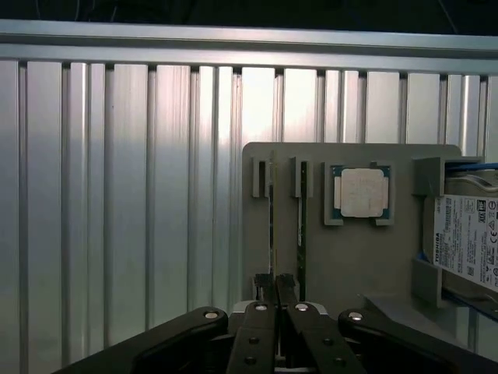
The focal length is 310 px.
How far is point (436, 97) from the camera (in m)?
0.294
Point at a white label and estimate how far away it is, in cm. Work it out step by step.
Position in the image: (465, 225)
Opposite edges: (465, 196), (465, 278)
Size in the image = 278 - 196 = 82 px
True size: about 6.1 cm
Depth = focal length * true size / size in the image = 310 * 6.1 / 82 = 23.1 cm
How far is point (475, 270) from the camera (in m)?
0.217
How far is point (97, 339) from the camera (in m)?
0.290
